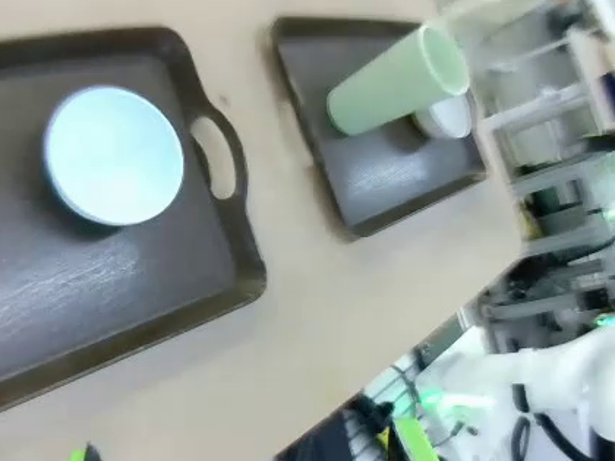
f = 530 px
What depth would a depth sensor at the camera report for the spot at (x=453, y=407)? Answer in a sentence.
The depth of the spot at (x=453, y=407) is 87.1 cm.
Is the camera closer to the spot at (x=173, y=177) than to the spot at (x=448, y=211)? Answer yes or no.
Yes
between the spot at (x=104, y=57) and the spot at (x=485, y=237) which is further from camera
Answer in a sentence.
In terms of distance to the camera, between the spot at (x=104, y=57) and the spot at (x=485, y=237) the larger belongs to the spot at (x=485, y=237).
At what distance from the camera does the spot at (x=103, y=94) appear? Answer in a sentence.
The z-distance from the camera to the spot at (x=103, y=94) is 39.3 cm.
